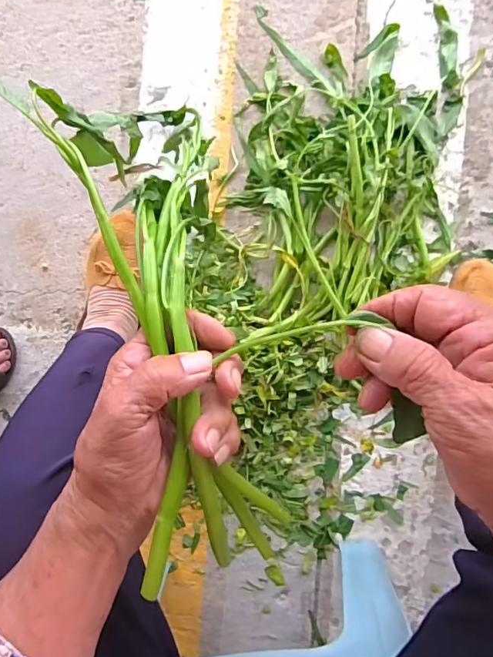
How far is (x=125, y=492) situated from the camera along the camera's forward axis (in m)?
0.233

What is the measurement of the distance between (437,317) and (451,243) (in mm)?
499

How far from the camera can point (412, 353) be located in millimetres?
219

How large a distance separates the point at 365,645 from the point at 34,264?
0.678 metres

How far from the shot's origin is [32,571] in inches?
8.94

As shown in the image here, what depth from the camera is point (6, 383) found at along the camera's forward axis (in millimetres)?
699

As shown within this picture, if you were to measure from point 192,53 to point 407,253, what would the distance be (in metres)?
0.443

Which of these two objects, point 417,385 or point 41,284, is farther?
point 41,284

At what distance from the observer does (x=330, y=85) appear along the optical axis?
69.7 centimetres

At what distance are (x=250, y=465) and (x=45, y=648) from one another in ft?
1.541

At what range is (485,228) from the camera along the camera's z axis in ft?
2.239

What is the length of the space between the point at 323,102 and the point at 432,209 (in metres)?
0.218

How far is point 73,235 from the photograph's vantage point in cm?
71.0

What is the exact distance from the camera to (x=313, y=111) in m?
0.703

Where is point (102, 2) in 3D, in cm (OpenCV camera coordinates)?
(-23.6, -51.0, 73.7)

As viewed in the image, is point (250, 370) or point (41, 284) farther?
point (41, 284)

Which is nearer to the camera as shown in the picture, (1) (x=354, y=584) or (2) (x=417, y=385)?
(2) (x=417, y=385)

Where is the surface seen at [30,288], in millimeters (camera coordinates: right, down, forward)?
(-359, -60, 713)

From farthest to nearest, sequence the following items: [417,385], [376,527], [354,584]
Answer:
[376,527], [354,584], [417,385]

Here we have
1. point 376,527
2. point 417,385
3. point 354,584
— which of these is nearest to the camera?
point 417,385

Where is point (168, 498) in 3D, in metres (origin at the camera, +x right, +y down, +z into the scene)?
(-0.045, 0.096, 0.241)

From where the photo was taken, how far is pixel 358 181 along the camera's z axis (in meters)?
0.641

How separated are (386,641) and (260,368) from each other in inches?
13.40
